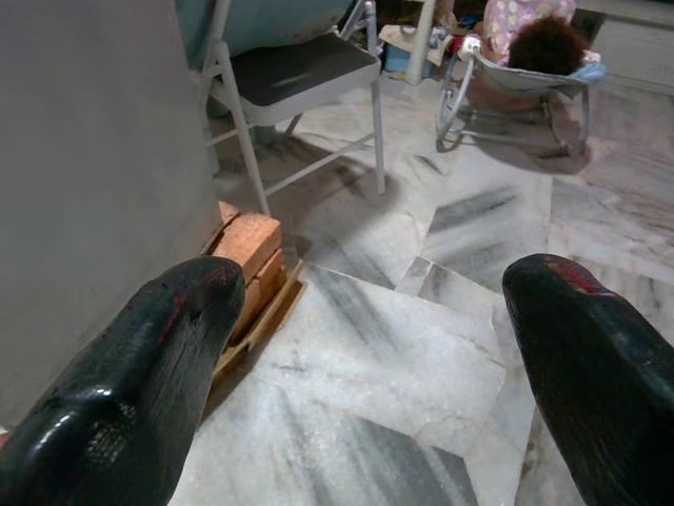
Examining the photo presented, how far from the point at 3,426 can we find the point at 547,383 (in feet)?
1.95

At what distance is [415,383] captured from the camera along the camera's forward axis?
0.87 m

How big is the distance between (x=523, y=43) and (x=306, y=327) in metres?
0.97

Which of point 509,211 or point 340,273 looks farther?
point 509,211

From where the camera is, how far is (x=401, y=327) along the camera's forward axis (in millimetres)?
953

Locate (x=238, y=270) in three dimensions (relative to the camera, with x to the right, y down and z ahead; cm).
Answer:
(-2.3, 0.5, 10.0)

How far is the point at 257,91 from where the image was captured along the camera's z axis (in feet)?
2.78

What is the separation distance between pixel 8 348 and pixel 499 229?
1.10 meters

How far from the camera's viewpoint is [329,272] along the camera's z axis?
104.0cm

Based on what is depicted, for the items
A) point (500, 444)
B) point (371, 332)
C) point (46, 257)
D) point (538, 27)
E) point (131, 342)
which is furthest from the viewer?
point (538, 27)

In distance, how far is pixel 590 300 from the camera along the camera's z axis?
7.4cm

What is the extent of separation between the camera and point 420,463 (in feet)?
2.54

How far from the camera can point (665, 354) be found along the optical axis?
63mm

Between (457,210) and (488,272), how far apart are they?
23.1 cm

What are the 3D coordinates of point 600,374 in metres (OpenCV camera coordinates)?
(0.042, 0.020, 0.067)

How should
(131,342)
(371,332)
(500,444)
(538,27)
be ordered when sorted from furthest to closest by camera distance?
(538,27) → (371,332) → (500,444) → (131,342)

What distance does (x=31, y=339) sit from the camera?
47.2cm

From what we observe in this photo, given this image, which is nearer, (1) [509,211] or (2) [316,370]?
(2) [316,370]

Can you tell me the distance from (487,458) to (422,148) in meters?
0.97

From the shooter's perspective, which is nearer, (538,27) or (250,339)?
(250,339)

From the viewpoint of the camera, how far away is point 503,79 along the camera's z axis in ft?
4.06

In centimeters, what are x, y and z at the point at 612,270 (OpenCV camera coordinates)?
(72.8, 5.3, 111.5)

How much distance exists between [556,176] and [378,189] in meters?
0.61
